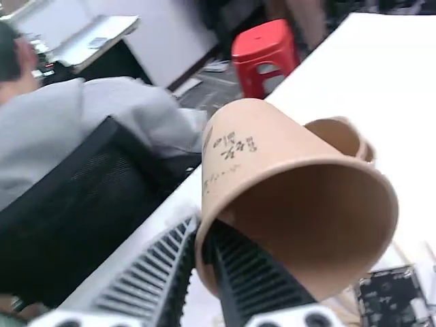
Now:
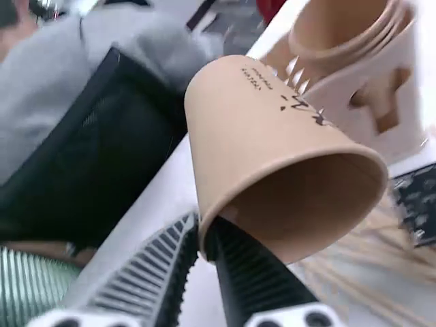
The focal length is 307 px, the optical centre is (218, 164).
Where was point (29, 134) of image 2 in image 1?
[7, 188]
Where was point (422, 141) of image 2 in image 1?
hidden
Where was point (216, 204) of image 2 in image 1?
moved
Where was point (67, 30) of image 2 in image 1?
[67, 95]
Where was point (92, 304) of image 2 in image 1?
on the gripper
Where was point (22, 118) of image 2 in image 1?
[3, 171]
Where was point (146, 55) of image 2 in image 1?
[137, 124]
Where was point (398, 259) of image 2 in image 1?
out of view
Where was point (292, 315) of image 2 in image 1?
on the gripper
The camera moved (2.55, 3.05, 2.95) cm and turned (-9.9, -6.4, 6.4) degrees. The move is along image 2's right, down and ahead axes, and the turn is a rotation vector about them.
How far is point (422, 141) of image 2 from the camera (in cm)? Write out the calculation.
In image 1: hidden, so can't triangulate
Depth by eye: about 31.2 cm
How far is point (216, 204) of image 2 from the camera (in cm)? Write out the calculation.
In image 1: it moved, so can't triangulate
Depth by eye: about 11.0 cm
